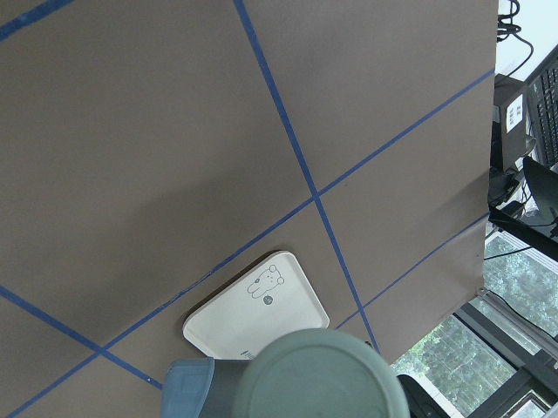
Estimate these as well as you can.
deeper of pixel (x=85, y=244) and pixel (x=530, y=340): Pixel (x=530, y=340).
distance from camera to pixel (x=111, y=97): 41.3 centimetres.
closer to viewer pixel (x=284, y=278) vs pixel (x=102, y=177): Pixel (x=102, y=177).
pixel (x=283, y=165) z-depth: 58.0 centimetres.
